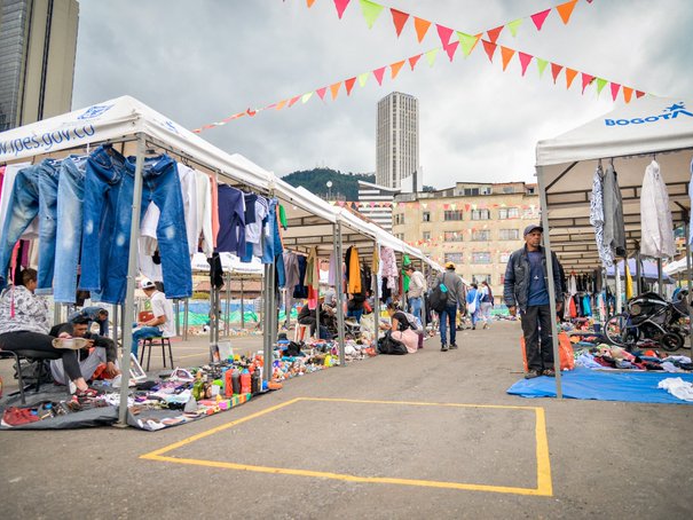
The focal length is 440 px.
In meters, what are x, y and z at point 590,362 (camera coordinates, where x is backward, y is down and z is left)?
(-7.76, 1.79, -4.25)

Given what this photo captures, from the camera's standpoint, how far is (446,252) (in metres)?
61.1

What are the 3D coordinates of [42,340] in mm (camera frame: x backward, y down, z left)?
(-4888, 924, 3469)

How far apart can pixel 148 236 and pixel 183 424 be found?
1972 mm

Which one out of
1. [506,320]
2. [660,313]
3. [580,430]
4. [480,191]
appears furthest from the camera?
[480,191]

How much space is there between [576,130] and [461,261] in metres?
57.0

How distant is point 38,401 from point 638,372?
8269 millimetres

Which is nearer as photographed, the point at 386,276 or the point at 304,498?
the point at 304,498

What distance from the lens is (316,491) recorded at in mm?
2519

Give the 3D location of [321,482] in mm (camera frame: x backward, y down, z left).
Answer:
(-2651, 1354, 155)

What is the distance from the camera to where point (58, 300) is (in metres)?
4.10

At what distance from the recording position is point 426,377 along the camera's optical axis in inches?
265

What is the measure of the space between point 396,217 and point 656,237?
199ft

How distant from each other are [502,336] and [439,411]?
38.0ft

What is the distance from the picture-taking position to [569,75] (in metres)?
7.38

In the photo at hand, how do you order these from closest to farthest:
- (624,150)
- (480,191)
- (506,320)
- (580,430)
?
(580,430) < (624,150) < (506,320) < (480,191)

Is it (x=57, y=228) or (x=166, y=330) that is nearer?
(x=57, y=228)

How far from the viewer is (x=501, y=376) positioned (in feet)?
22.2

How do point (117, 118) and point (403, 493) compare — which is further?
point (117, 118)

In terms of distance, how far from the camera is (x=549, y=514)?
2.23 metres

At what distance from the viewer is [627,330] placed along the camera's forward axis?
394 inches

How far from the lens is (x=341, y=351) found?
838 centimetres

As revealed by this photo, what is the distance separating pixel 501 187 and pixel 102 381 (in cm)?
6168
